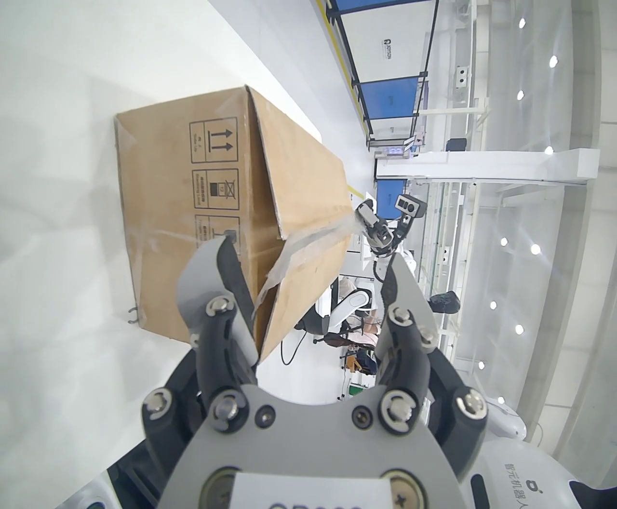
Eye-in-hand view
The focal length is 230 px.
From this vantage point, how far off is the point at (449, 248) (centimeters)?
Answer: roughly 592.6 cm
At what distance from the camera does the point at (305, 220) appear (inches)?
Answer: roughly 9.1 in
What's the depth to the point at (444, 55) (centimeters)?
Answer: roughly 444.8 cm
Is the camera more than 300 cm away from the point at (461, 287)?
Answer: yes
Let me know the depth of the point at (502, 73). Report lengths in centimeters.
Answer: roughly 451.6 cm
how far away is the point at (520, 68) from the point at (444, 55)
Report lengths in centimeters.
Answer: roughly 167.2 cm
